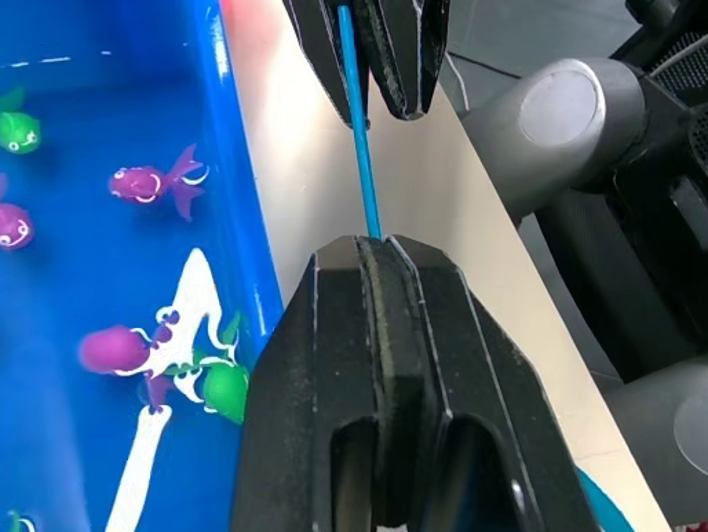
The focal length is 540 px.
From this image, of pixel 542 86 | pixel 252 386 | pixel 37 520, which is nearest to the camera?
pixel 252 386

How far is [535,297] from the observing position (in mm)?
251

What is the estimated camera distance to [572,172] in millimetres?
403

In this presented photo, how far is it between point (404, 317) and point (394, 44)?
0.205ft

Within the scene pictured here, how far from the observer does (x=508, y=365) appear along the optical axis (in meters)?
0.064

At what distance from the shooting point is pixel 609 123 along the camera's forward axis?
1.269ft

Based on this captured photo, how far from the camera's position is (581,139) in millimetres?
384

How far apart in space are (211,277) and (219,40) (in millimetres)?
84

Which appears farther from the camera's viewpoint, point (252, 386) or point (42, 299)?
point (42, 299)

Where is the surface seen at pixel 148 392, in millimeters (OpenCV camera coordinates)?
(-72, 44, 186)

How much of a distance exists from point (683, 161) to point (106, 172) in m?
0.362

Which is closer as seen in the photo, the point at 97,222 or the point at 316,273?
the point at 316,273

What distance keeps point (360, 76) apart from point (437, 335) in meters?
0.070

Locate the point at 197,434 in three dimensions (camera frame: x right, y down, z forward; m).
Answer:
(-0.054, 0.058, 0.182)

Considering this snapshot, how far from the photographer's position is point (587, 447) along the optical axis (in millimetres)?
220

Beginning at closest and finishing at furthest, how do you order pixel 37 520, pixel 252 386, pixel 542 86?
1. pixel 252 386
2. pixel 37 520
3. pixel 542 86

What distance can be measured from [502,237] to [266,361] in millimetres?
219

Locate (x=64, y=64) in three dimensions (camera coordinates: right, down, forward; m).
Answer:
(-0.121, -0.084, 0.223)

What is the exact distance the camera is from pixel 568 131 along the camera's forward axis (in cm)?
38.6

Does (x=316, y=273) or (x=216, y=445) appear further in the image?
(x=216, y=445)

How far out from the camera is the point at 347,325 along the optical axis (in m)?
0.065

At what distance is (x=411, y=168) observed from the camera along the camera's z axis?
0.273 m

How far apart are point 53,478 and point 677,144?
41.2 centimetres
